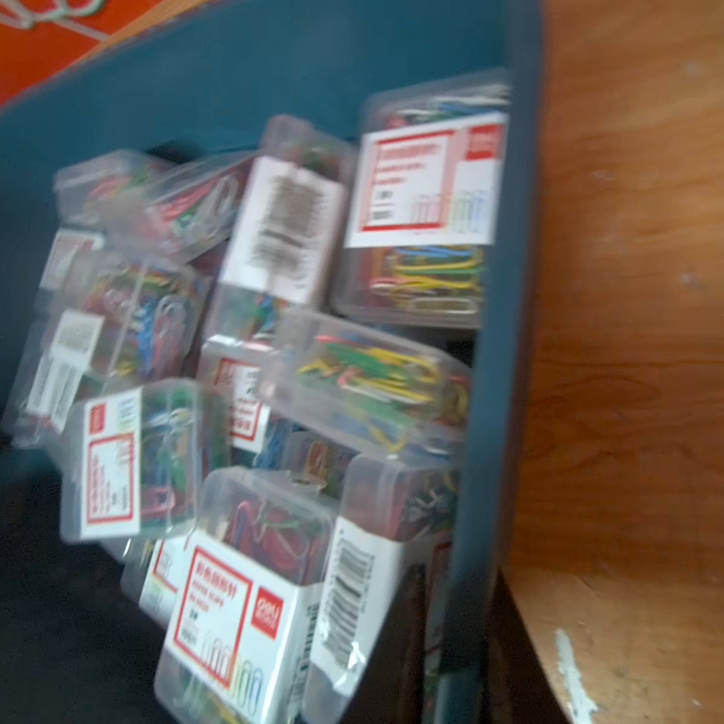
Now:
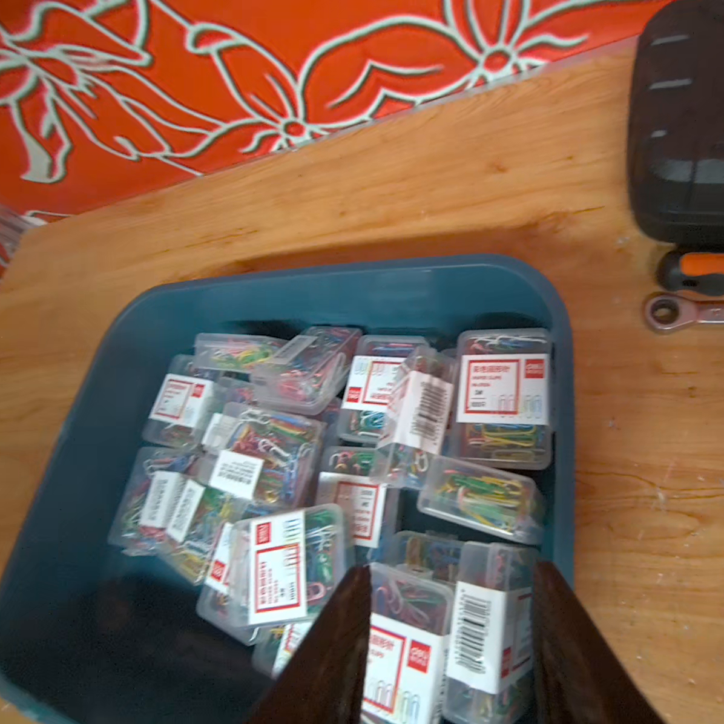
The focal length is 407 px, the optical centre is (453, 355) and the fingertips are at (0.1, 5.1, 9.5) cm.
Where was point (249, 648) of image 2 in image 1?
[120, 567]
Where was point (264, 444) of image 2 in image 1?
[112, 298]
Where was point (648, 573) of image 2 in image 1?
out of view
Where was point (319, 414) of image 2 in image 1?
[197, 260]
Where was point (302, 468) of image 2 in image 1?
[163, 333]
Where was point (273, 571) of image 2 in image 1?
[106, 469]
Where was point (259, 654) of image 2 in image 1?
[130, 576]
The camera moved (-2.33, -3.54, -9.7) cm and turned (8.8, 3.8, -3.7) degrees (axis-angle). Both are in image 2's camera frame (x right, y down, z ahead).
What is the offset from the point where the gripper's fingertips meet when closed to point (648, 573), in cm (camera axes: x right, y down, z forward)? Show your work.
Match in image 1: out of view, so can't triangulate
Estimated depth ≈ 21.1 cm
Right of the camera ≈ 10.1 cm
Down from the camera ≈ 10.6 cm
From the fingertips = (right, down, depth) - fingertips = (10.1, 10.6, 21.1) - (0.1, 5.1, 9.5) = (10.0, 5.5, 11.6) cm
Between the fingers? no
